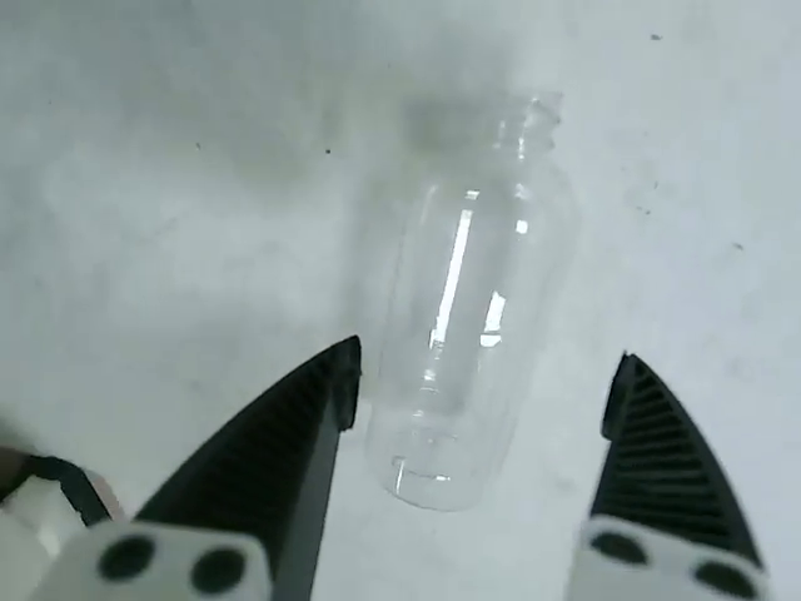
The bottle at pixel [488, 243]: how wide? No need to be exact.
5 cm
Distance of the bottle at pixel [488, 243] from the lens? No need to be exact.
16 cm
